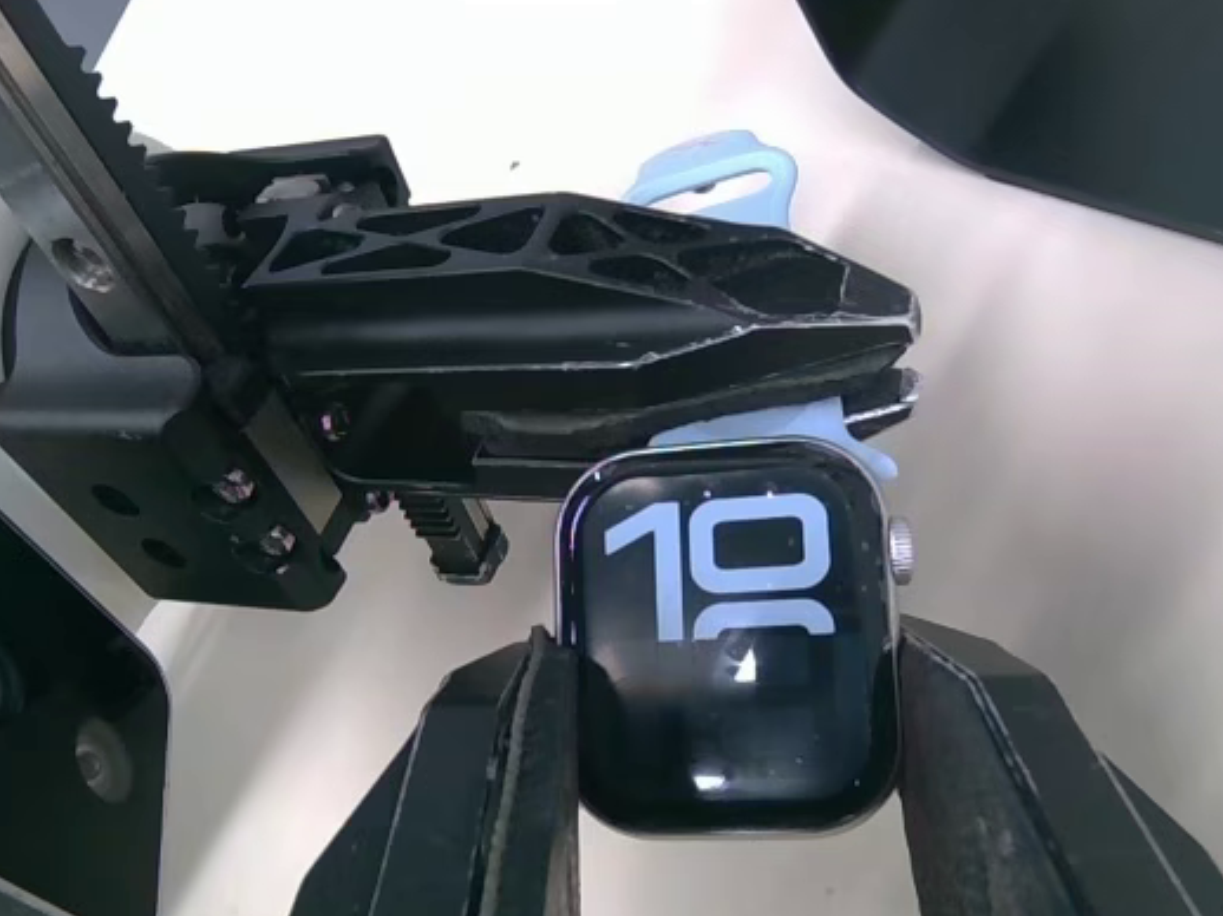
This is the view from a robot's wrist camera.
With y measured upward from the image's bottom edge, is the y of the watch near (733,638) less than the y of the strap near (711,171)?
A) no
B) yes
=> B
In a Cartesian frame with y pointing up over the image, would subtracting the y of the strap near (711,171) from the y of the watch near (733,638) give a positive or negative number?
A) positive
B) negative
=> B
